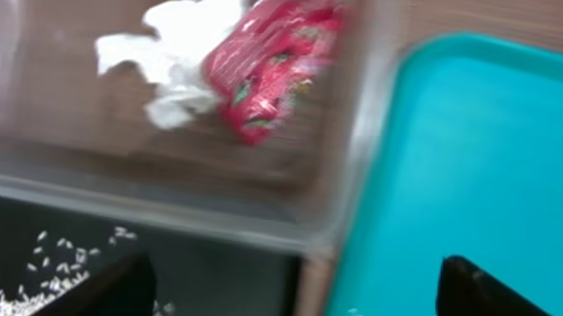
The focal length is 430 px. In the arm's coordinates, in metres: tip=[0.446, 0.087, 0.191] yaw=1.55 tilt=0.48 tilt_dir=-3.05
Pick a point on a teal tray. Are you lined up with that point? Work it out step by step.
Teal tray: pixel (542, 177)
Where the gripper would land: (311, 176)
Gap right in the picture ≈ 0.155 m
Gap up in the picture ≈ 0.002 m
Picture right, in the arm's axes = (cos(yaw), sin(yaw)) = (cos(1.55), sin(1.55)) = (0.021, 1.000)
Picture up, in the arm's axes = (-sin(yaw), cos(yaw)) = (-1.000, 0.021)
Move = gap right × picture right + gap up × picture up = 0.155 × (0.021, 1.000) + 0.002 × (-1.000, 0.021) = (0.001, 0.155) m
New position = tip + move = (0.446, 0.087) + (0.001, 0.155) = (0.447, 0.242) m
Distance to move = √(0.001² + 0.155²) = 0.155 m
Lined up (within 0.02 m)? 0.155 ≥ 0.02, so no
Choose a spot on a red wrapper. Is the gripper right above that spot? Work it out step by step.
Red wrapper: pixel (274, 53)
Where the gripper would land: (311, 176)
Gap right in the picture ≈ -0.021 m
Gap up in the picture ≈ 0.074 m
Picture right, in the arm's axes = (cos(yaw), sin(yaw)) = (cos(1.55), sin(1.55)) = (0.021, 1.000)
Picture up, in the arm's axes = (-sin(yaw), cos(yaw)) = (-1.000, 0.021)
Move = gap right × picture right + gap up × picture up = -0.021 × (0.021, 1.000) + 0.074 × (-1.000, 0.021) = (-0.074, -0.019) m
New position = tip + move = (0.446, 0.087) + (-0.074, -0.019) = (0.372, 0.068) m
Distance to move = √((-0.074)² + (-0.019)²) = 0.076 m
Lined up (within 0.02 m)? 0.076 ≥ 0.02, so no
